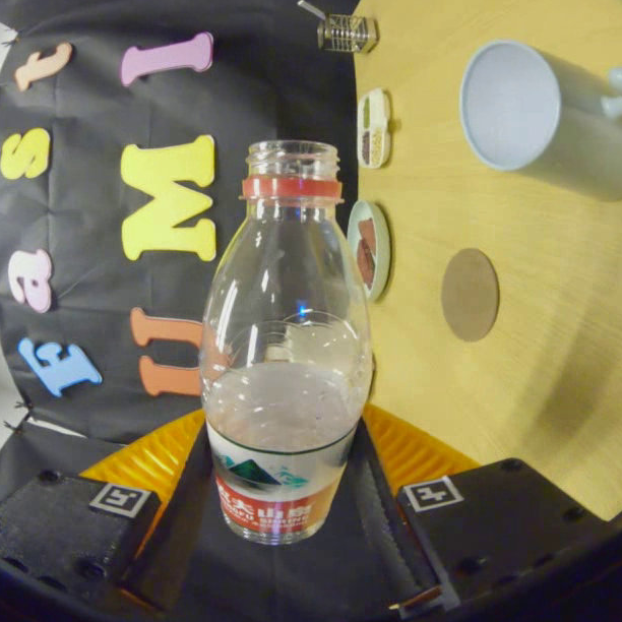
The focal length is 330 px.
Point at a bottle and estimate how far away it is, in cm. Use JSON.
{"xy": [288, 337], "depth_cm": 9.1}
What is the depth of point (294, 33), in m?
0.672
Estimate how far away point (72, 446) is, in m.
0.894
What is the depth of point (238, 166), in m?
0.777
